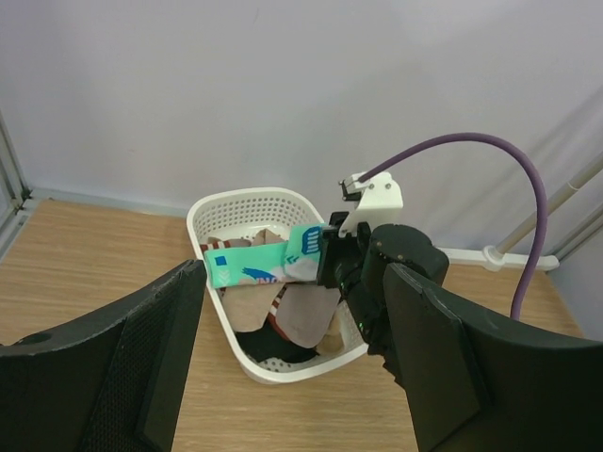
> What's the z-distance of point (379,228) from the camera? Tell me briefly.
In this image, the depth of point (379,228) is roughly 33.6cm.
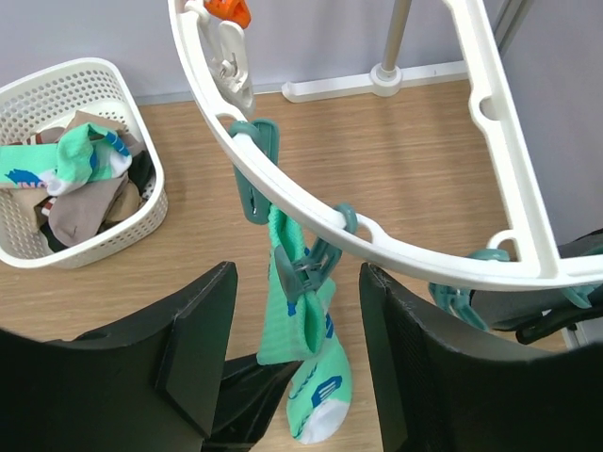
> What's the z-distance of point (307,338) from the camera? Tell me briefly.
In this image, the depth of point (307,338) is roughly 20.8cm.
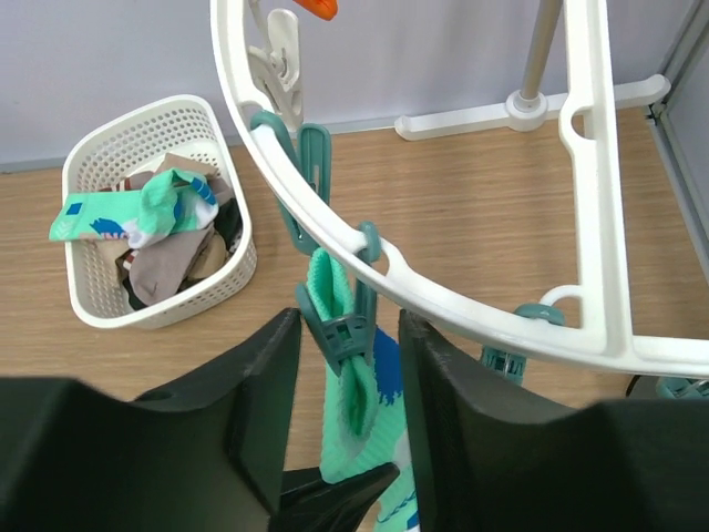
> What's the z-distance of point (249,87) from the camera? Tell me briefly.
In this image, the depth of point (249,87) is roughly 16.9cm.
